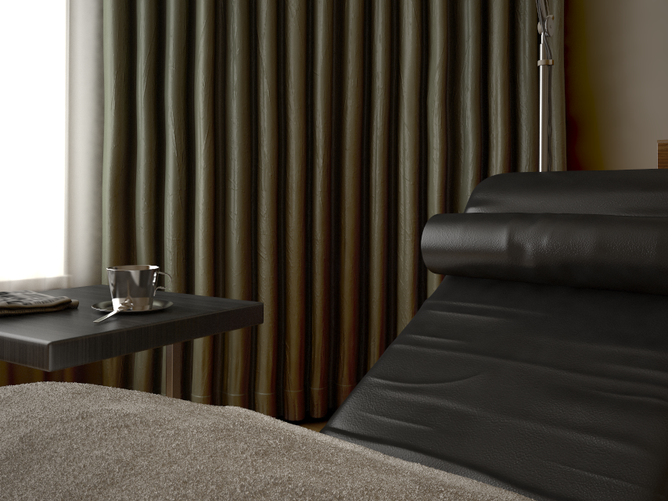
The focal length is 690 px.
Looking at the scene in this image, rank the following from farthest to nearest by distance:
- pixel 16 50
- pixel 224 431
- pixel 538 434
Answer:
1. pixel 16 50
2. pixel 538 434
3. pixel 224 431

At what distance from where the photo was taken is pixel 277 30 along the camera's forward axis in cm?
220

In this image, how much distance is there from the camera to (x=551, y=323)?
49.8 inches

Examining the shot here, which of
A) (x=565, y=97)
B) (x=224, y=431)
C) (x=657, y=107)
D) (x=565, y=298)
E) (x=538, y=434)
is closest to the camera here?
(x=224, y=431)

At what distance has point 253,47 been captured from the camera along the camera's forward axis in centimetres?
224

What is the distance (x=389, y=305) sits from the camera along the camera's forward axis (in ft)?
7.87

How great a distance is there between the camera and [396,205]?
92.0 inches

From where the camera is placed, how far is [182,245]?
219 centimetres

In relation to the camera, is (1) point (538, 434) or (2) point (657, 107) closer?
(1) point (538, 434)

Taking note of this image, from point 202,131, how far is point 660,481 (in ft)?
5.34

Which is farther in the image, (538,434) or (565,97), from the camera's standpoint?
(565,97)

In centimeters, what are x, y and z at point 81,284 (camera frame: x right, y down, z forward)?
(-81, 11, 223)

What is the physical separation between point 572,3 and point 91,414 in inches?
90.0

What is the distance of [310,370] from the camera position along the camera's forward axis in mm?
2316

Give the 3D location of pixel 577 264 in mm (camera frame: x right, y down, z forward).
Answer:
(430, 24, 1230)

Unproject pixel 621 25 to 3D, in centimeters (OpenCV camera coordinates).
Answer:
(98, -76, 231)

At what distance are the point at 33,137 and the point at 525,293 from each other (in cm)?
154

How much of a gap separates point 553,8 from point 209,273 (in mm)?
1410

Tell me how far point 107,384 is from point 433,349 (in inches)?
51.8

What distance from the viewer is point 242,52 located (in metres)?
2.15

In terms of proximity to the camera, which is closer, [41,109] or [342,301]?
[41,109]

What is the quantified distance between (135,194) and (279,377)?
763mm

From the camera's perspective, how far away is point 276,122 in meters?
2.19
